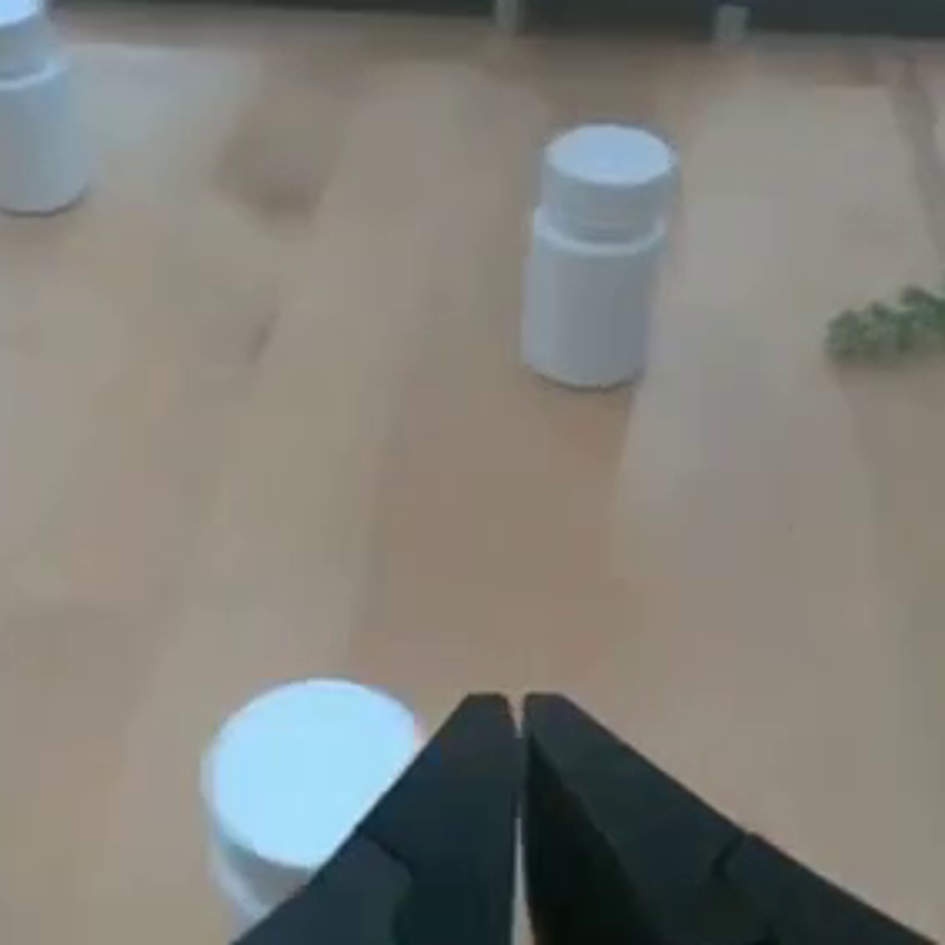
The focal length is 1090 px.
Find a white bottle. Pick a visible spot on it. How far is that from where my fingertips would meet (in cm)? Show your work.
Where the fingertips would meet: pixel (519, 777), depth ~ 10.9 cm
White bottle: pixel (609, 161), depth ~ 30.6 cm
Forward = object depth - fingertip depth = 30.6 - 10.9 = 19.7 cm
Right of the fingertips ~ 4.5 cm
Down from the fingertips ~ -14.0 cm
Total distance = sqrt(forward**2 + right**2 + down**2) = sqrt(19.7**2 + 4.5**2 + (-14.0)**2) = 24.6 cm
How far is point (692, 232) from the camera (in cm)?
41.2
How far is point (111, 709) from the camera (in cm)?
26.6
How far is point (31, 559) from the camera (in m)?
0.30
